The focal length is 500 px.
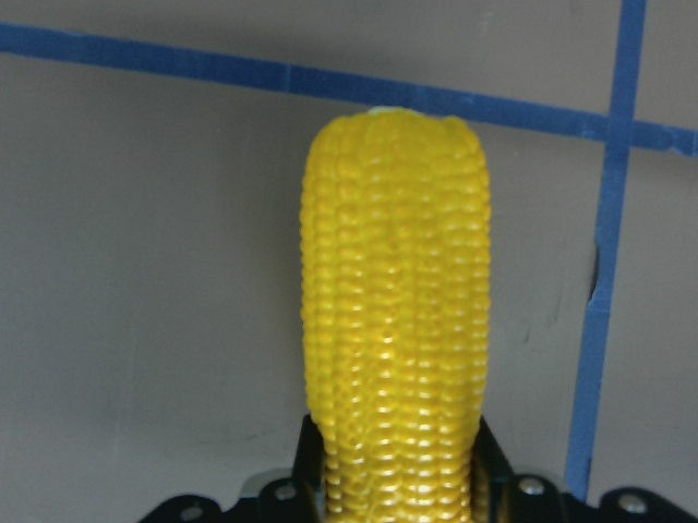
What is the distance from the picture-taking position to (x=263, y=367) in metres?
0.17

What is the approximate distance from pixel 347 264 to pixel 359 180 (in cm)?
2.1

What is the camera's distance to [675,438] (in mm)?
191

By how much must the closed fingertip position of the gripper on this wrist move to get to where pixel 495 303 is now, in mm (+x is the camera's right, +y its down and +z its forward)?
(39, -43, 22)

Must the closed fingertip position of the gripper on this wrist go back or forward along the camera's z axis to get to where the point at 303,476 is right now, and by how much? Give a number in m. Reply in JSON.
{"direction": "back", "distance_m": 0.041}

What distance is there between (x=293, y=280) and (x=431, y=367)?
6.6cm

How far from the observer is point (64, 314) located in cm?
16.6

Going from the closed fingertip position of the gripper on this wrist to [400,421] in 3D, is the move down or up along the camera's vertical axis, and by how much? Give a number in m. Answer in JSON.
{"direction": "up", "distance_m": 0.019}

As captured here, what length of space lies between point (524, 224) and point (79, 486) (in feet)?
0.58

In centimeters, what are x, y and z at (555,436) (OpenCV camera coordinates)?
(7.4, 6.5, 18.6)

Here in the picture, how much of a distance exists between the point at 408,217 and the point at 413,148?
17mm

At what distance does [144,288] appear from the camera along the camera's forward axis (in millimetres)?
168

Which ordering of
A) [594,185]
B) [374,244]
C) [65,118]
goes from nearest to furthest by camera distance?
[374,244]
[65,118]
[594,185]

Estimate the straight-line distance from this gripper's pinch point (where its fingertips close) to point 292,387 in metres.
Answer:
0.04

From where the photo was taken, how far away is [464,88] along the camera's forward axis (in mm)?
179

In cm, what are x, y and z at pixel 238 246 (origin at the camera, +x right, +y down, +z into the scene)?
(-3.9, -0.5, 17.1)

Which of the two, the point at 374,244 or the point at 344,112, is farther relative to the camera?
the point at 344,112

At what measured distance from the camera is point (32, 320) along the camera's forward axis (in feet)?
0.54

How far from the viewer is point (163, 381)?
0.17 m

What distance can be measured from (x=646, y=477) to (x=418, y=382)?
12.7 cm

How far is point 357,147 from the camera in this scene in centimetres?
12.5

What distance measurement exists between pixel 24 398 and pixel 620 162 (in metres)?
0.22

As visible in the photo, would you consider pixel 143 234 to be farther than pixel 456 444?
Yes

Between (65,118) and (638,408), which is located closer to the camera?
(65,118)

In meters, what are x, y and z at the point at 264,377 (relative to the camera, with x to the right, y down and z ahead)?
(-0.031, 0.040, 0.173)

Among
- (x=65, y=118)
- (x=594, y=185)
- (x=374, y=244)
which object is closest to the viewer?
(x=374, y=244)

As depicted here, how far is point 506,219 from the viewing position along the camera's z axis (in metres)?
0.18
